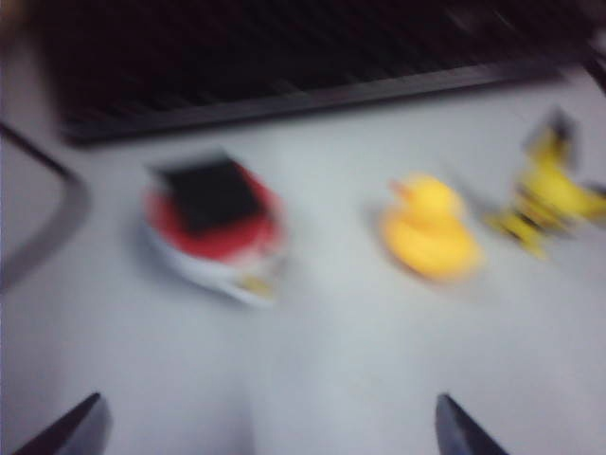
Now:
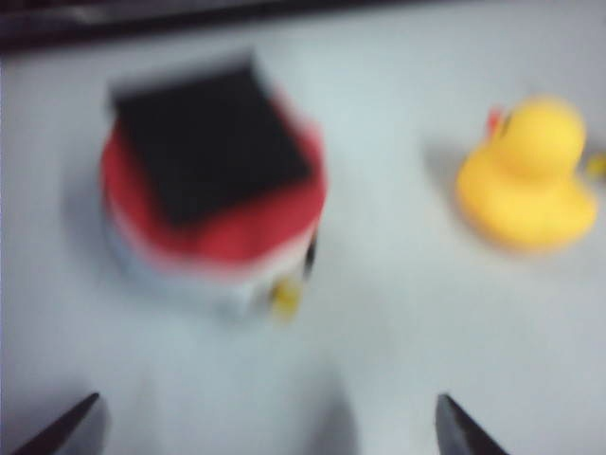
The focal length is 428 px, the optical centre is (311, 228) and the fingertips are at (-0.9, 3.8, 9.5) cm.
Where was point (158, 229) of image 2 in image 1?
[182, 235]
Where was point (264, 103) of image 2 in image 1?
[237, 175]
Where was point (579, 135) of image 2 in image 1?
[453, 197]
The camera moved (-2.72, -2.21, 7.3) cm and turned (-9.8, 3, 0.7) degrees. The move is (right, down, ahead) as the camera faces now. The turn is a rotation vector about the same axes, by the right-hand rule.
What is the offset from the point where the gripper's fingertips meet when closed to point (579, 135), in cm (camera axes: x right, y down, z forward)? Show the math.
Same point in image 1: (453, 197)
Lens distortion: small
With the camera's turn undone = (453, 197) rotated by (9.8, -3, -0.7) degrees = (431, 121)
Disparity in x = 431 - 579 = -148 px
Pixels from centre = 431 - 311 = 120 px
Depth = (focal length · move right - pixels from centre · move ahead) / disparity = (428 · (-2.72) - 120 · 7.3) / (-148) = (-1164.16 - 876) / (-148) = -2040.16 / (-148) = 13.8 cm
Right of the camera = (x - centre x) · depth / focal length = (579 - 311) · 13.8 / 428 = 8.6 cm
Down from the camera = (y - centre y) · depth / focal length = (135 - 228) · 13.8 / 428 = -3.0 cm
Offset = (right, down, depth) - fingertips = (8.6, -3.0, 13.8) - (-0.9, 3.8, 9.5) = (9.5, -6.8, 4.3) cm
Between the fingers? no
